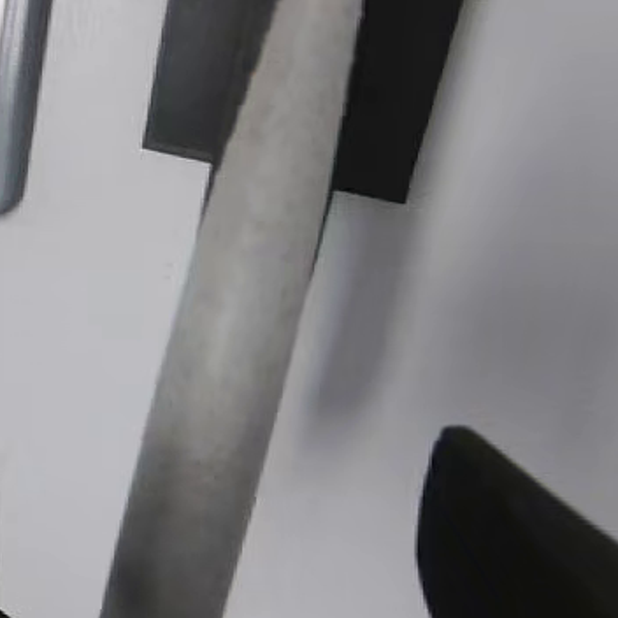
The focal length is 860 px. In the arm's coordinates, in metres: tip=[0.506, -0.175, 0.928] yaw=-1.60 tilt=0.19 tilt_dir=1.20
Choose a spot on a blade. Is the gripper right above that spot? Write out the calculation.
Blade: pixel (232, 341)
Where the gripper would land: (209, 504)
Gap right in the image ≈ 0.003 m
Gap up in the image ≈ 0.023 m
Image right, in the arm's axes = (cos(yaw), sin(yaw)) = (cos(-1.60), sin(-1.60)) = (-0.029, -1.000)
Image up, in the arm's axes = (-sin(yaw), cos(yaw)) = (1.000, -0.029)
Move = gap right × image right + gap up × image up = 0.003 × (-0.029, -1.000) + 0.023 × (1.000, -0.029) = (0.023, -0.004) m
New position = tip + move = (0.506, -0.175) + (0.023, -0.004) = (0.529, -0.179) m
Distance to move = √(0.023² + (-0.004)²) = 0.023 m
Lined up (within 0.02 m)? 0.023 ≥ 0.02, so no
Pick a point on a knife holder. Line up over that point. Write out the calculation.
Knife holder: pixel (409, 76)
Where the gripper would land: (209, 504)
Gap right in the image ≈ 0.033 m
Gap up in the image ≈ 0.046 m
Image right, in the arm's axes = (cos(yaw), sin(yaw)) = (cos(-1.60), sin(-1.60)) = (-0.029, -1.000)
Image up, in the arm's axes = (-sin(yaw), cos(yaw)) = (1.000, -0.029)
Move = gap right × image right + gap up × image up = 0.033 × (-0.029, -1.000) + 0.046 × (1.000, -0.029) = (0.045, -0.034) m
New position = tip + move = (0.506, -0.175) + (0.045, -0.034) = (0.551, -0.209) m
Distance to move = √(0.045² + (-0.034)²) = 0.056 m
Lined up before the move (within 0.02 m)? 0.056 ≥ 0.02, so no
